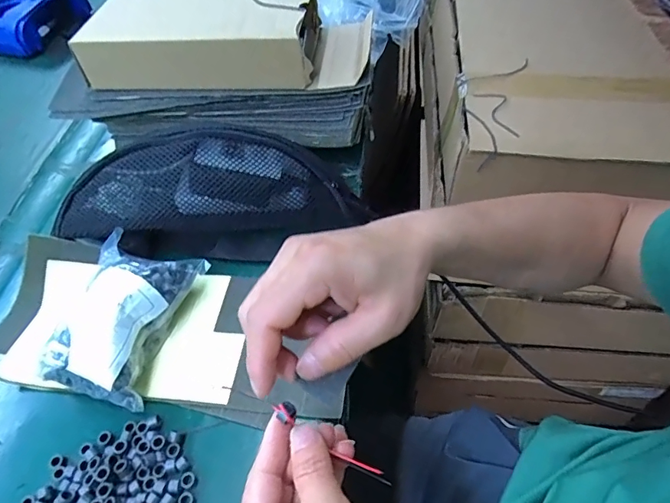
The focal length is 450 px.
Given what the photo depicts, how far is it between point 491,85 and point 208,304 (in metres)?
0.408

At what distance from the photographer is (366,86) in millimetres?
452

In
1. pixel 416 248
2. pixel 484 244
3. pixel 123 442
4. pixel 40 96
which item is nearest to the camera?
pixel 416 248

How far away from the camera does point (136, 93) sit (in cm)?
47.1

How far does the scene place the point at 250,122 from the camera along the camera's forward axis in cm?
48.9

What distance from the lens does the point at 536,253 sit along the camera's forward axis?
321mm

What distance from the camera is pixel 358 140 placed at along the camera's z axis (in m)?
0.504

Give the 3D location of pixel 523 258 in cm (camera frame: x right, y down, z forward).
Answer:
(13.2, 0.5, 31.6)

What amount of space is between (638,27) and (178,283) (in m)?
0.676

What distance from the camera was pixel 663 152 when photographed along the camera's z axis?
1.489 ft

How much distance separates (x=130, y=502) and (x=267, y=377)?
17.6cm

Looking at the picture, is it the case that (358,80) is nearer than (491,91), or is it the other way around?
(358,80)

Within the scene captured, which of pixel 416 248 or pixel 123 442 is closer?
pixel 416 248

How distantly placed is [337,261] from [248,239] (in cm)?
23.7

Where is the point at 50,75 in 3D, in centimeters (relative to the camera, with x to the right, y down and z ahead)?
(-42.7, -26.4, 67.7)

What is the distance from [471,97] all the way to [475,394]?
54.1cm

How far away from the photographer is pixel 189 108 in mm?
481

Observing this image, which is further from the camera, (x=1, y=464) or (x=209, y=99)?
(x=209, y=99)

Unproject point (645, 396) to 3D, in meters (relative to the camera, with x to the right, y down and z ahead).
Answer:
(0.524, 0.244, 0.763)

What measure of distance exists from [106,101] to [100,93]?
0.011 meters

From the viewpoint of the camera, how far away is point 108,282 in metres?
0.372

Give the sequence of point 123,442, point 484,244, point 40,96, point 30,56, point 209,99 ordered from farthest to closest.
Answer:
1. point 30,56
2. point 40,96
3. point 209,99
4. point 123,442
5. point 484,244

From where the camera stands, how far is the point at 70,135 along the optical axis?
58.7 cm
